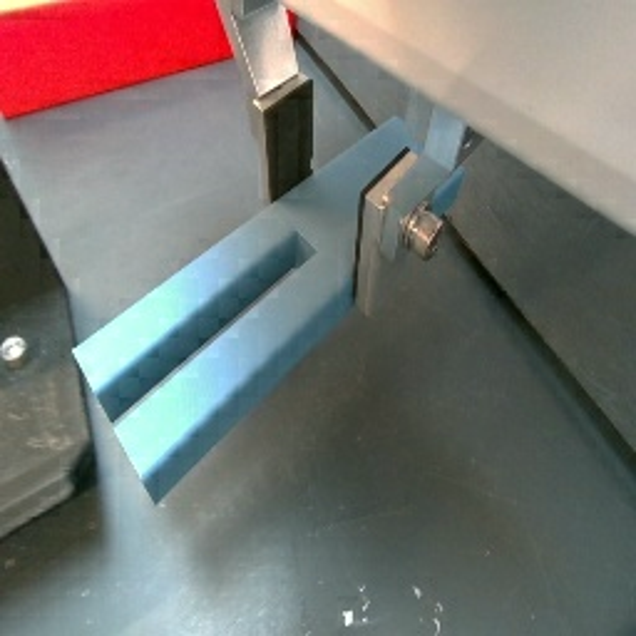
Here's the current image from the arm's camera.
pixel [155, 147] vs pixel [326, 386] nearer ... pixel [326, 386]
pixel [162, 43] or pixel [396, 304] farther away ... pixel [162, 43]
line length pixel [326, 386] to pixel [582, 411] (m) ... 0.122
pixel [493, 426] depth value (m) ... 0.177
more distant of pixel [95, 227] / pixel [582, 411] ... pixel [95, 227]
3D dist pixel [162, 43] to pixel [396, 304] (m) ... 0.233
